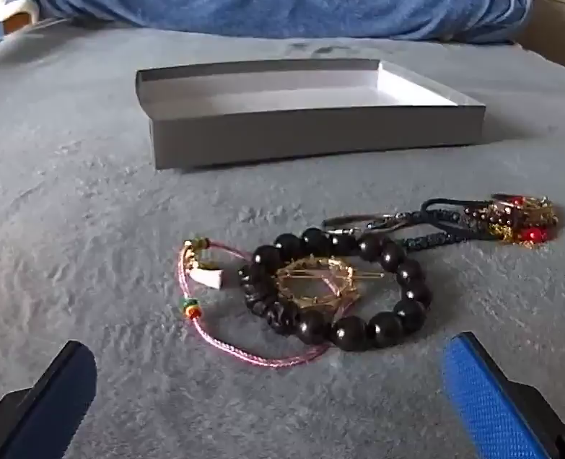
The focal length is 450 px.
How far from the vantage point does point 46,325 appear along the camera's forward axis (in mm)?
171

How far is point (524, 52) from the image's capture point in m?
0.974

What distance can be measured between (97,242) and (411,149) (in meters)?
0.255

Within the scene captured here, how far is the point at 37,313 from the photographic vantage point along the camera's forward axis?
176 millimetres

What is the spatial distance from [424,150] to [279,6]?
2.482ft

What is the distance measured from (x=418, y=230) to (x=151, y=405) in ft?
0.576

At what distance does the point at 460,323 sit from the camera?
18.3 centimetres

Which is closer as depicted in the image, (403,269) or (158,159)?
(403,269)

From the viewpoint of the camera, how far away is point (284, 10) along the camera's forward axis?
0.951 metres

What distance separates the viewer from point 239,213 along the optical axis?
25.6 centimetres

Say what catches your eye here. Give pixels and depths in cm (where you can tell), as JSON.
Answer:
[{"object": "pink cord bracelet", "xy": [231, 315]}, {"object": "black bead bracelet", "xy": [337, 286]}, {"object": "shallow grey box", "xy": [314, 127], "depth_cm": 31.1}]

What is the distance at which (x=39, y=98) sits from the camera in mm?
453

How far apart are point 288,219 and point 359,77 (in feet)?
1.039

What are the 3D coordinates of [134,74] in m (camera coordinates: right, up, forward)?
(-0.194, 0.204, 0.539)

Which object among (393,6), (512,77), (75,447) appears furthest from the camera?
(393,6)

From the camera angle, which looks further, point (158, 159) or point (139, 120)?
point (139, 120)

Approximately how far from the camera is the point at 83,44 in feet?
2.441

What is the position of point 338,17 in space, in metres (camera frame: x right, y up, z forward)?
(0.135, 0.497, 0.959)
